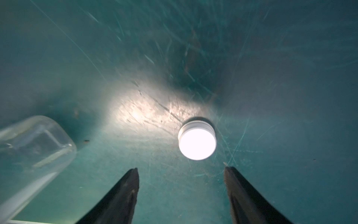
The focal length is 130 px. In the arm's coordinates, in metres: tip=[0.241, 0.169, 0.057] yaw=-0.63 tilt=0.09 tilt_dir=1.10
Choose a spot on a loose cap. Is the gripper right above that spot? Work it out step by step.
Loose cap: at (197, 143)
Spot straight below the gripper: (180, 142)
Offset right in the picture ≈ 0.018 m
Offset up in the picture ≈ -0.001 m
Picture right, in the arm's axes = (cos(yaw), sin(yaw)) = (cos(-0.63), sin(-0.63)) = (0.808, -0.589)
Picture up, in the arm's axes = (-sin(yaw), cos(yaw)) = (0.589, 0.808)
Move = offset right × picture right + offset up × picture up = 0.018 × (0.808, -0.589) + (-0.001) × (0.589, 0.808) = (0.014, -0.011) m
New position = tip + move = (0.241, 0.169) + (0.014, -0.011) = (0.255, 0.158) m
Length of the move = √(0.014² + (-0.011)²) = 0.018 m
Lined up (within 0.02 m)? 0.018 < 0.02, so yes
